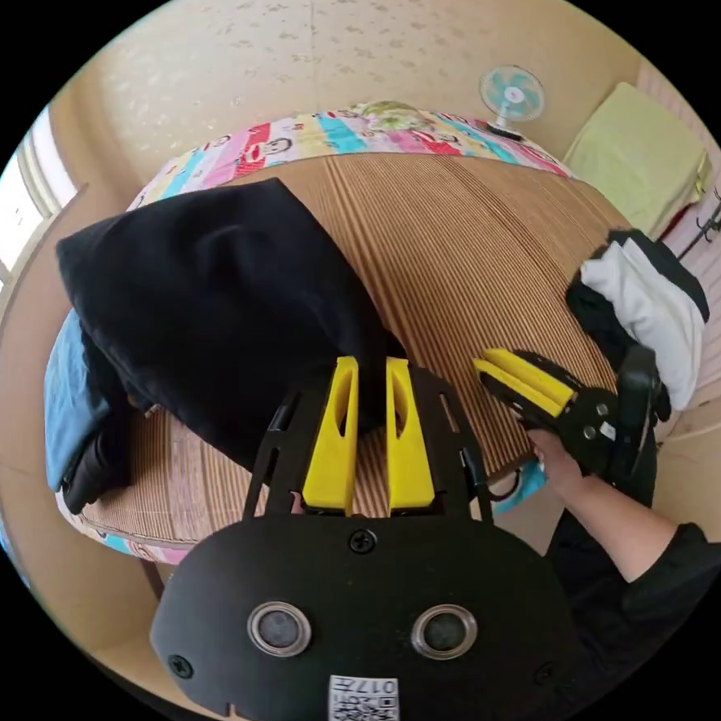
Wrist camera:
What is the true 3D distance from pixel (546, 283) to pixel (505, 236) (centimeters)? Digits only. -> 12.0
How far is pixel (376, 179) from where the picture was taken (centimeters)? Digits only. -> 41.8
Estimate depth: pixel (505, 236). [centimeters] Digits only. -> 33.3
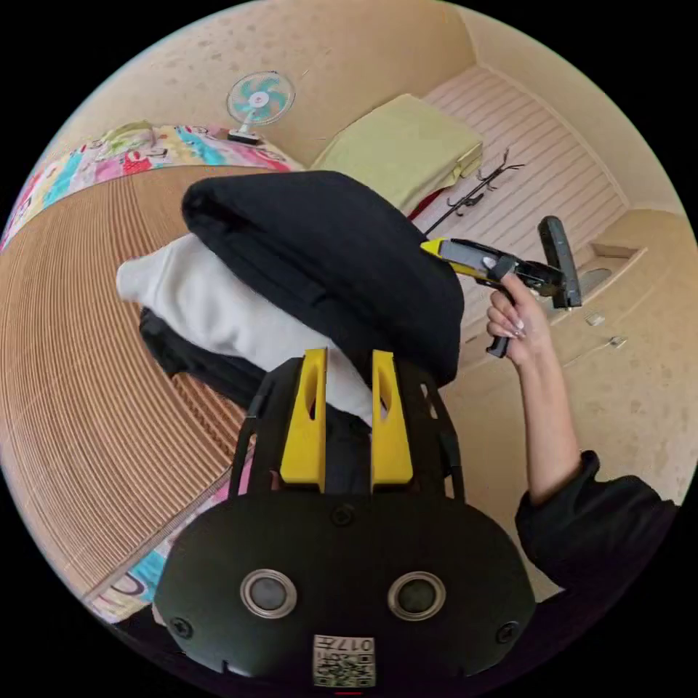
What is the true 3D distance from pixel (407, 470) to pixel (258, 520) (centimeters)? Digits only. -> 5.0
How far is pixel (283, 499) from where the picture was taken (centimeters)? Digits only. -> 4.8
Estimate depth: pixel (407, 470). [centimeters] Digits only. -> 6.3
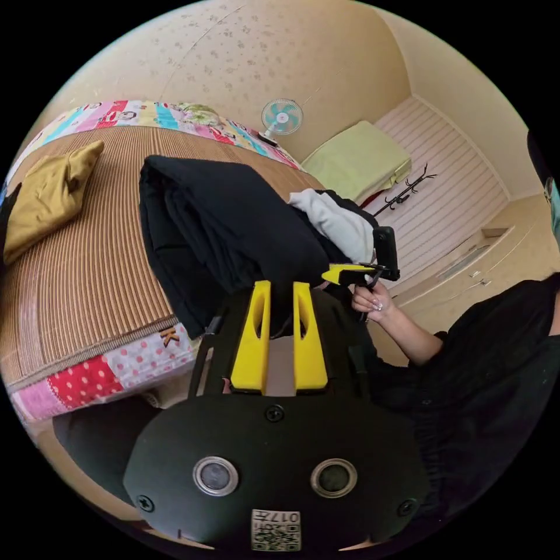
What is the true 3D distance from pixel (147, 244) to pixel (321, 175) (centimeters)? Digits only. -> 218.2
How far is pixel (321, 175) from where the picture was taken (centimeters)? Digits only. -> 178.2
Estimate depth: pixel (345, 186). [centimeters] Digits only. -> 168.2
